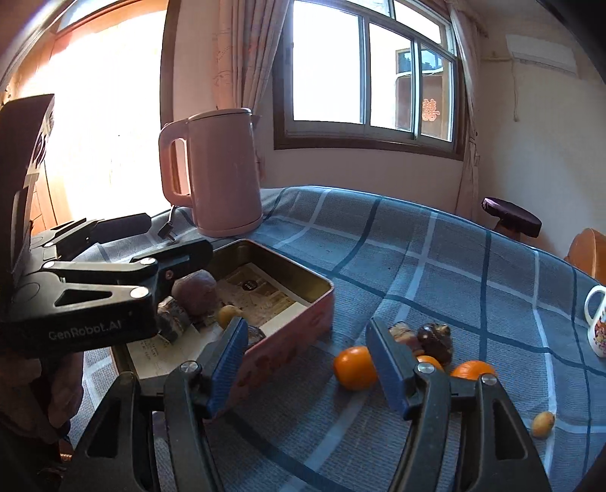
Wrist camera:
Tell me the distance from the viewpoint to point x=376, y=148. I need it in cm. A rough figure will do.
130 cm or so.
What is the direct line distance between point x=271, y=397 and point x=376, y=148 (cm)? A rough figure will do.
About 148 cm.
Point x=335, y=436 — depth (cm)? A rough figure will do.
It's 13 cm away.
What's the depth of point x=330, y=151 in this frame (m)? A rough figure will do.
Depth: 1.19 m.
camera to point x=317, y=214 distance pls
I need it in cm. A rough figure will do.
I'd say 43 cm.
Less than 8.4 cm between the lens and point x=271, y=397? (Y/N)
N
